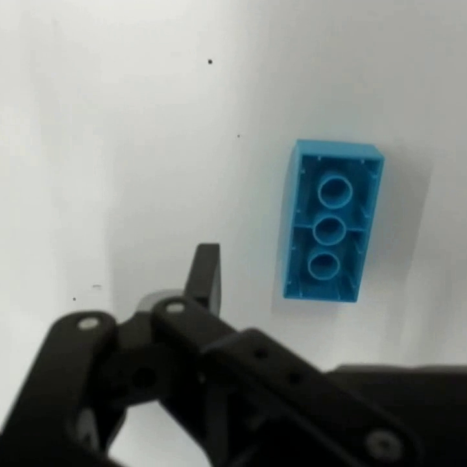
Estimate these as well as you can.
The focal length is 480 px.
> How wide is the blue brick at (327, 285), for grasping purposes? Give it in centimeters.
3.4
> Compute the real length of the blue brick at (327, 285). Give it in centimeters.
6.8
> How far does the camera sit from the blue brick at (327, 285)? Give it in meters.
0.209
